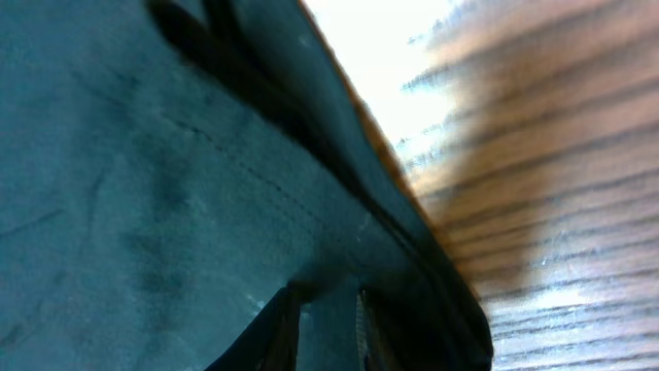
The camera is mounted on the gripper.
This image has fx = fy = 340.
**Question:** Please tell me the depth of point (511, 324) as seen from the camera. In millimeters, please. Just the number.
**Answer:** 89

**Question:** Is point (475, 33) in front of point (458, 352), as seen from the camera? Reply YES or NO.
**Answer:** YES

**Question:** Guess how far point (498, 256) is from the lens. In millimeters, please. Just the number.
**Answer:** 84

